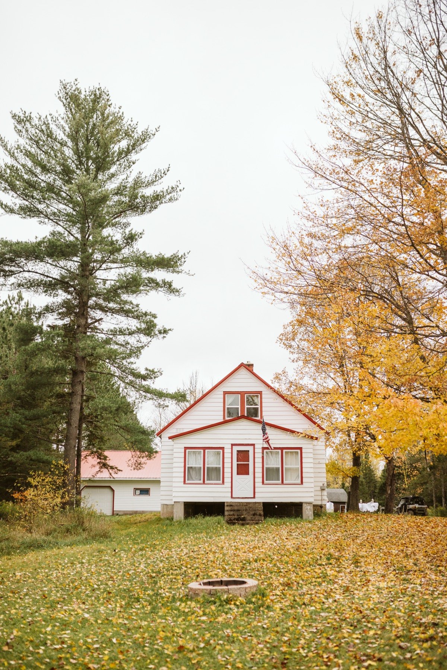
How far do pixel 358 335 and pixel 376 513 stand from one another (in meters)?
17.6

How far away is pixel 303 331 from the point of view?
2203 cm

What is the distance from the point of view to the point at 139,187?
71.4ft

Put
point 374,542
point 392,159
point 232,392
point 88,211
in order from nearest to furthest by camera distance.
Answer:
point 392,159 → point 374,542 → point 88,211 → point 232,392

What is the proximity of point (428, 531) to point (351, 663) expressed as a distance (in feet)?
40.2

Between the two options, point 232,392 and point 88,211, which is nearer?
point 88,211

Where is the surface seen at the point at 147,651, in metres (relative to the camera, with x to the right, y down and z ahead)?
(-0.95, 3.98, 6.62)

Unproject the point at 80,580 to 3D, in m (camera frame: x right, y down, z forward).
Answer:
(-2.88, 4.95, 10.64)

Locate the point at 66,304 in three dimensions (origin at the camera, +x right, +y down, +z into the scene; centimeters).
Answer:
(-650, -125, 2183)

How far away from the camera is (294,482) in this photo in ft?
72.3

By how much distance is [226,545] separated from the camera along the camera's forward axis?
14.1 metres

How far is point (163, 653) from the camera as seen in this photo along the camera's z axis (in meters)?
6.59

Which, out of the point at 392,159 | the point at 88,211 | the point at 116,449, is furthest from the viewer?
the point at 116,449

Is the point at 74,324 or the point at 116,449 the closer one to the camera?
the point at 74,324

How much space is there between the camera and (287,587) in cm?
955

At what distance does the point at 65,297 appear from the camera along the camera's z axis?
22.2 m

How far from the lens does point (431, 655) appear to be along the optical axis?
226 inches

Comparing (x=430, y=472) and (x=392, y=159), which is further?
(x=430, y=472)

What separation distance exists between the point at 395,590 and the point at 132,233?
16191 mm

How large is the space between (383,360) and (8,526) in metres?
13.7

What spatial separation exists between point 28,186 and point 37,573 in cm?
1440

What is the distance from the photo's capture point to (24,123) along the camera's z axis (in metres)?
20.2

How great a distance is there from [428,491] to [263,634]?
37.5m
